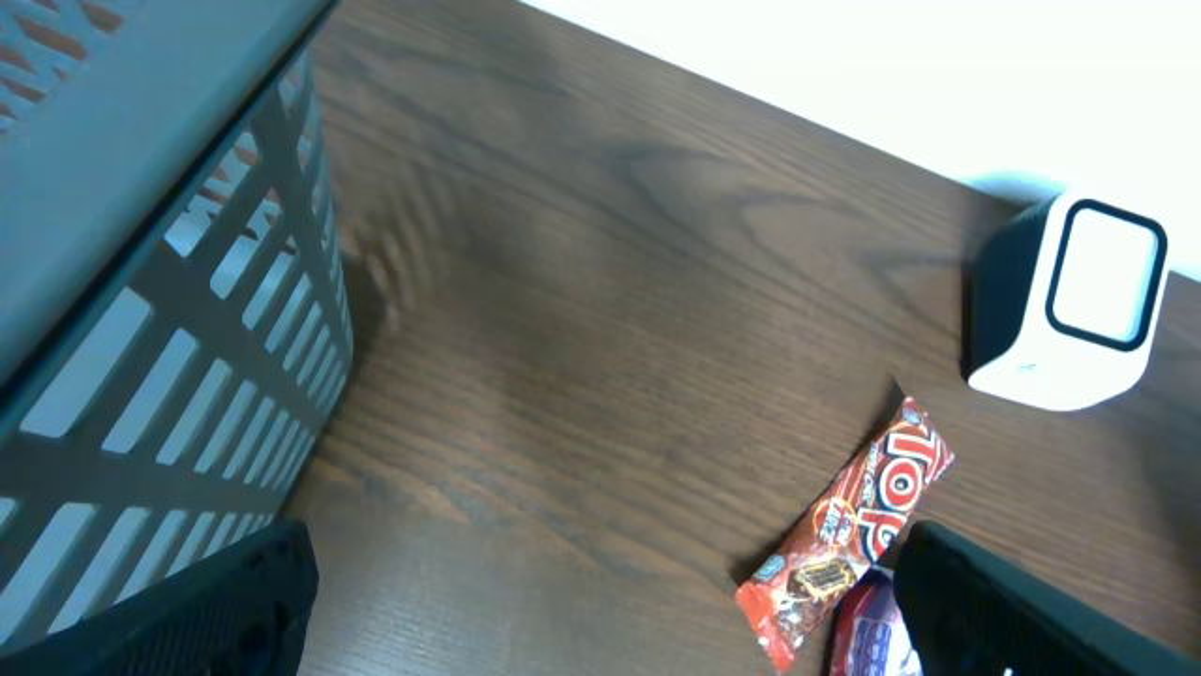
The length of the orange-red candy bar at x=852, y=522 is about 6.4 in.
